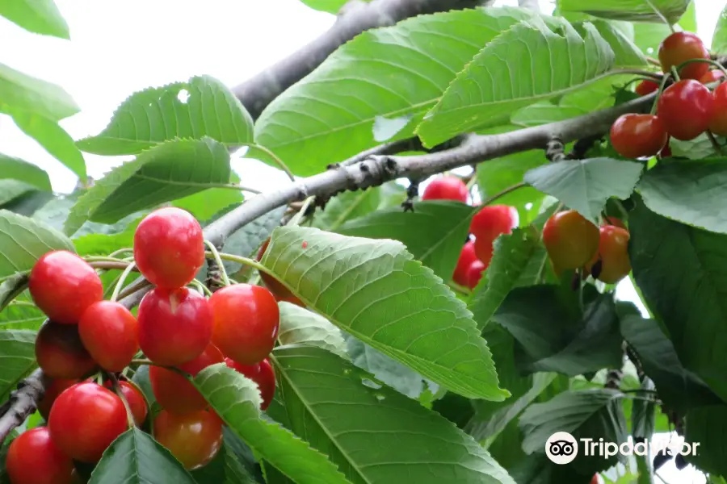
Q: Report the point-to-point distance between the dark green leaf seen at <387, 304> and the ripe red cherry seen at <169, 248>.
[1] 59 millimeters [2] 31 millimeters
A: 1
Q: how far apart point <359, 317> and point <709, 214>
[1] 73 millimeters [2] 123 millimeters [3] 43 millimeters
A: 2
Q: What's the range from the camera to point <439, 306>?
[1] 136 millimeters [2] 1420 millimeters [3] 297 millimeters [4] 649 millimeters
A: 3
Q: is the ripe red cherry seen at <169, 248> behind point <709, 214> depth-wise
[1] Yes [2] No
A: 2
